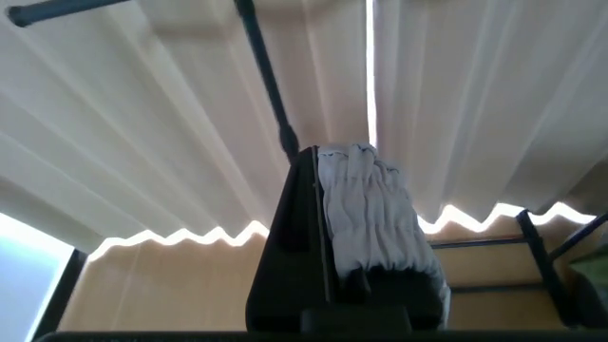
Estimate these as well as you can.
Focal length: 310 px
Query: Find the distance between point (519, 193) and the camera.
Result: 107.7 cm
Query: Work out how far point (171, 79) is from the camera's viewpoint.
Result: 70.7 cm
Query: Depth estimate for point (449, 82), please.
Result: 71.1 cm
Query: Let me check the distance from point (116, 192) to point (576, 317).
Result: 164.5 cm
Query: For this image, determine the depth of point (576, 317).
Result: 98.9 cm
